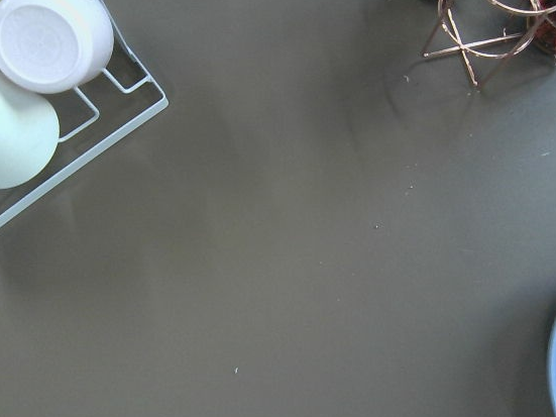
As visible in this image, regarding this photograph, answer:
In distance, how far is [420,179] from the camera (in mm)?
426

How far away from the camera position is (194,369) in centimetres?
38.7

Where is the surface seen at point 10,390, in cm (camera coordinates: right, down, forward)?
(-21.8, 14.8, 38.2)

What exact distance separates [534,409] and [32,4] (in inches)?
18.49

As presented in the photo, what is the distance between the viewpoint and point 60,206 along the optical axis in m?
0.417

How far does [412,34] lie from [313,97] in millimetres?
118

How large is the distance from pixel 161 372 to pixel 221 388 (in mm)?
51

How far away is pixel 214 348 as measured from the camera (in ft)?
1.284

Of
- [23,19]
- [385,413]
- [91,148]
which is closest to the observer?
[23,19]

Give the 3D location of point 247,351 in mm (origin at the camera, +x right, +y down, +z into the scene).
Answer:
(-25, 120, 391)

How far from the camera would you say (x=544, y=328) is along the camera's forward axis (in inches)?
15.74

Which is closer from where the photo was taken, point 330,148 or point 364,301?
point 364,301

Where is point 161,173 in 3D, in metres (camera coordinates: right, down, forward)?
(-0.104, -0.032, 0.425)

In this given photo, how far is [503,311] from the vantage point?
40.2 centimetres

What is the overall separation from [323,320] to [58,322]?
223 mm

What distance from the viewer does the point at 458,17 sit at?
463 millimetres

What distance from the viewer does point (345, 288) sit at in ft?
1.324

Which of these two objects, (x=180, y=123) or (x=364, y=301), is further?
(x=180, y=123)

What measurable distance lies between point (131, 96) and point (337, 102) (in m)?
0.191

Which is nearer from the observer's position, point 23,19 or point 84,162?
point 23,19

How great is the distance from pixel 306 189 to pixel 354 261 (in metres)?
0.077

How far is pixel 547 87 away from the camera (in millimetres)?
448

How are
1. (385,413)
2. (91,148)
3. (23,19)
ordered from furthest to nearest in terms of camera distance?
1. (91,148)
2. (385,413)
3. (23,19)
